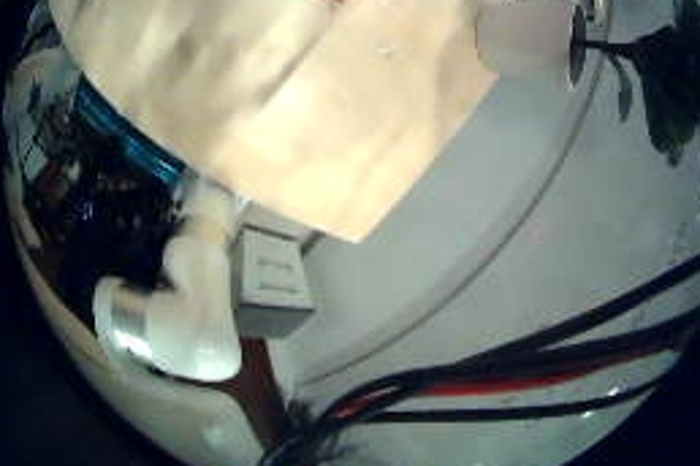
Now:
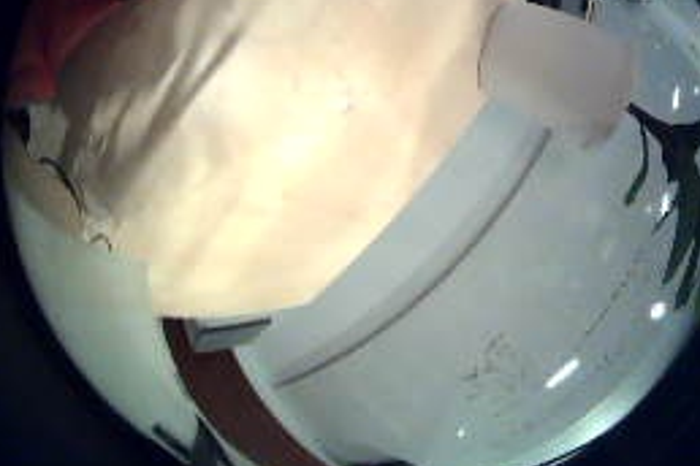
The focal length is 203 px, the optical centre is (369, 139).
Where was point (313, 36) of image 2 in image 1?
[373, 23]
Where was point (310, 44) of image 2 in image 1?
[372, 26]
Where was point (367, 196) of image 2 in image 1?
[405, 125]
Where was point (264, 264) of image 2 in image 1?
[335, 157]
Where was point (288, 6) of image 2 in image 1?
[363, 11]
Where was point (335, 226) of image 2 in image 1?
[383, 143]
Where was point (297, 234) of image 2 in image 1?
[359, 137]
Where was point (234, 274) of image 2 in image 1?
[315, 160]
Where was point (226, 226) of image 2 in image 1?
[324, 110]
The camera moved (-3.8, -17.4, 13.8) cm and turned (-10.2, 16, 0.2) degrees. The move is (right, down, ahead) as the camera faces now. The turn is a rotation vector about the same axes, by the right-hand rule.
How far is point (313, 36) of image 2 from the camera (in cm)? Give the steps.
In image 1: (373, 23)
Lens distortion: too large to triangulate
Depth by eye ≈ 11.5 cm
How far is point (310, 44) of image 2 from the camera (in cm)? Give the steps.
In image 1: (372, 26)
Lens distortion: too large to triangulate
Depth by eye ≈ 11.7 cm
